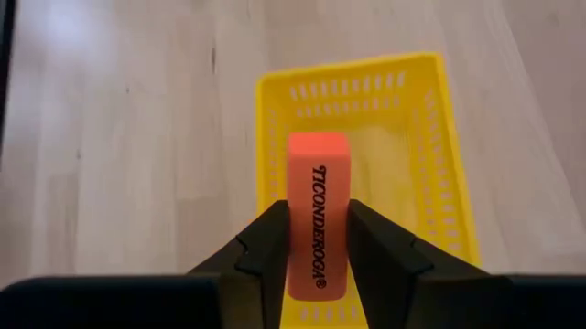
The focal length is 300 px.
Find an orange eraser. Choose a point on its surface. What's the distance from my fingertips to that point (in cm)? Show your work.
Where the fingertips would meet: at (320, 213), depth ~ 10.9 cm
Orange eraser: at (318, 152), depth ~ 9.2 cm
Ahead = object depth - fingertip depth = 9.2 - 10.9 = -1.7 cm
Right of the fingertips ~ -0.2 cm
Down from the fingertips ~ -2.2 cm
Total distance = sqrt(ahead**2 + right**2 + down**2) = sqrt((-1.7)**2 + (-0.2)**2 + (-2.2)**2) = 2.8 cm
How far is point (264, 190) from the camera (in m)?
0.171
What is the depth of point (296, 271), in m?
0.098
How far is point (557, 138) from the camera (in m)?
0.202
